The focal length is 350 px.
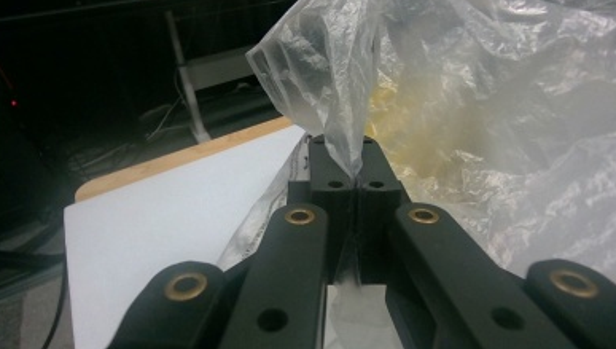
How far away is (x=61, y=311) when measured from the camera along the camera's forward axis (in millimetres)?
996

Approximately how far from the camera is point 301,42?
0.126 metres

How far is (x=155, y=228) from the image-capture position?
1.069 feet

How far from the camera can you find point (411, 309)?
71 mm

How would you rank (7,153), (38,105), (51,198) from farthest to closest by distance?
(38,105) → (51,198) → (7,153)

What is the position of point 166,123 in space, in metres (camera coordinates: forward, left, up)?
(1.863, 0.760, 0.275)

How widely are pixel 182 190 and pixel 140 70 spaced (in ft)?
5.078

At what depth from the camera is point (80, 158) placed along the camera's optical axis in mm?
1666

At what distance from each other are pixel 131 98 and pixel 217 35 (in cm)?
53.3

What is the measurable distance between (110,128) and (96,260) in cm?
162.6

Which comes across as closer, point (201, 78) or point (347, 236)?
point (347, 236)

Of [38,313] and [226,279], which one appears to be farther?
[38,313]

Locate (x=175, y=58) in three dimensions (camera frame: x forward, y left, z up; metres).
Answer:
(1.589, 0.607, 0.536)

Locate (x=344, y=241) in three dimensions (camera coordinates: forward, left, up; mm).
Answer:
(89, -10, -17)

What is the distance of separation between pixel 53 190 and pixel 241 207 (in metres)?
1.334

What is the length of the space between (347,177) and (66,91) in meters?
1.868

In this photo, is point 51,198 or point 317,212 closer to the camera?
point 317,212

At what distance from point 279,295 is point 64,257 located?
1386mm

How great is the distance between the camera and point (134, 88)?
5.534 feet

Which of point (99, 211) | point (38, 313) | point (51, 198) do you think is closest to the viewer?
point (99, 211)

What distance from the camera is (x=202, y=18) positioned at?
1.699m

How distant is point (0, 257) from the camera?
104.5cm

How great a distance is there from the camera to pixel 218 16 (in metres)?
1.753
